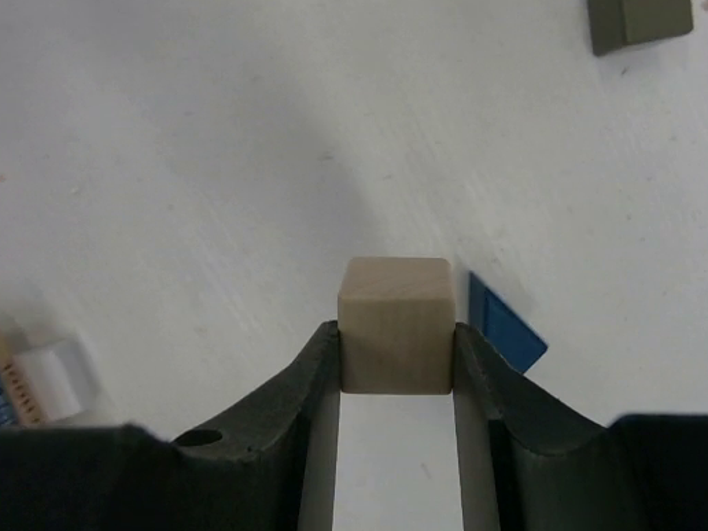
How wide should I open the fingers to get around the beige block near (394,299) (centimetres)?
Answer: I'd put it at 2.9 cm.
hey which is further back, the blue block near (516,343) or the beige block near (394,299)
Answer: The blue block is further away.
